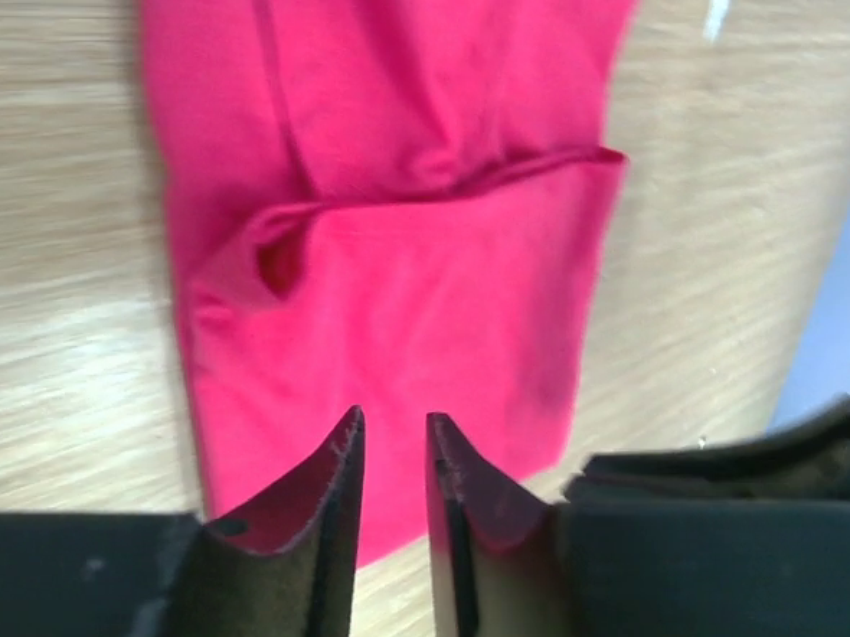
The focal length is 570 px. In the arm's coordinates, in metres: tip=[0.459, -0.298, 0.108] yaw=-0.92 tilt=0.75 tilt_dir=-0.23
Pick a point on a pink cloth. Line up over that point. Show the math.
Pink cloth: pixel (395, 179)
Spot straight below the gripper: (270, 324)
Error right in the image ~ 0.056 m
Error up in the image ~ 0.048 m
Image right, in the arm's axes = (cos(yaw), sin(yaw)) = (cos(-0.92), sin(-0.92)) = (0.606, -0.796)
Image up, in the arm's axes = (-sin(yaw), cos(yaw)) = (0.796, 0.606)
Move = error right * image right + error up * image up = 0.056 * (0.606, -0.796) + 0.048 * (0.796, 0.606) = (0.072, -0.015) m
Goal = tip + move = (0.459, -0.298) + (0.072, -0.015) = (0.531, -0.313) m
Distance to move = sqrt(0.072**2 + (-0.015)**2) = 0.074 m
Lined up before the move (within 0.02 m)? 0.074 >= 0.02, so no
